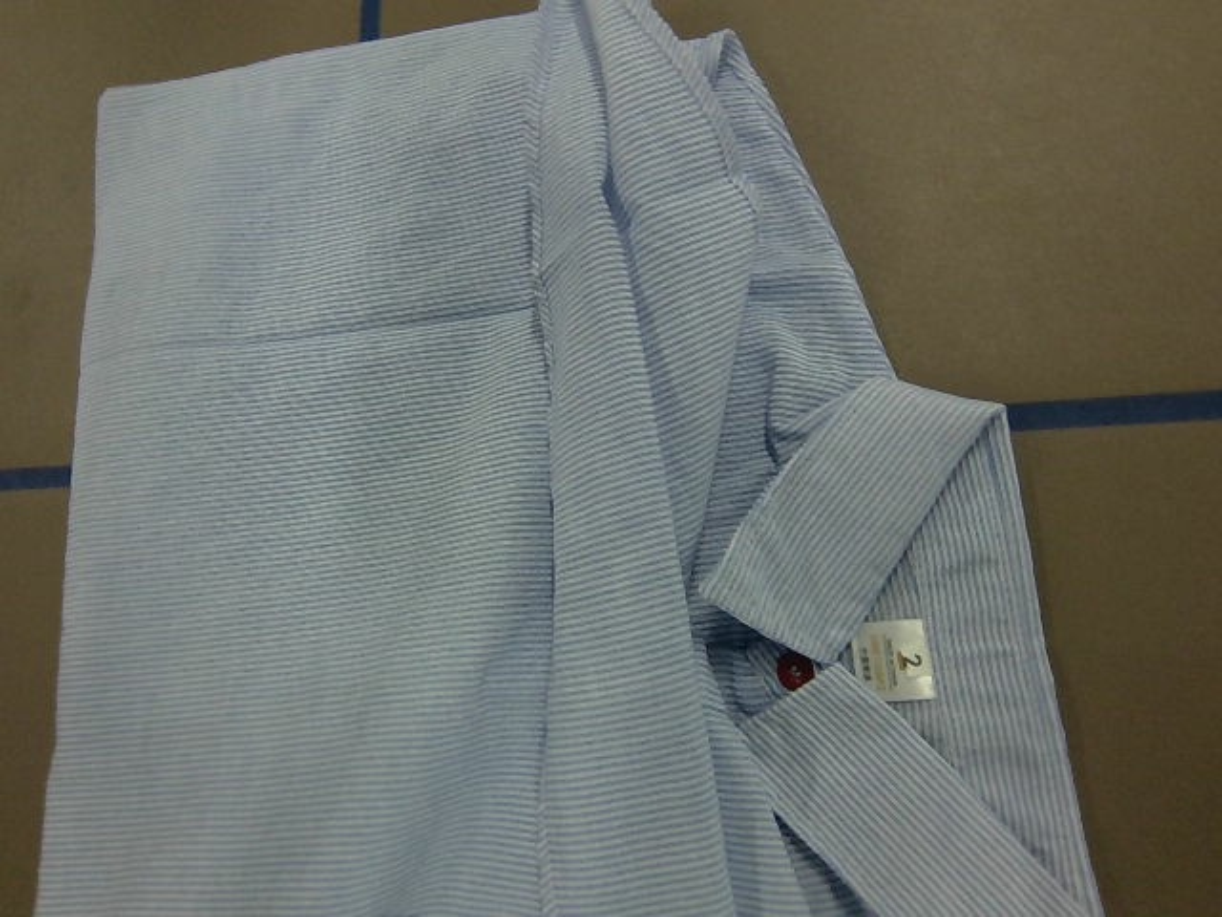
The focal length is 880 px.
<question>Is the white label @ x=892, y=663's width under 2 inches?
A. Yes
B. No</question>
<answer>A. Yes</answer>
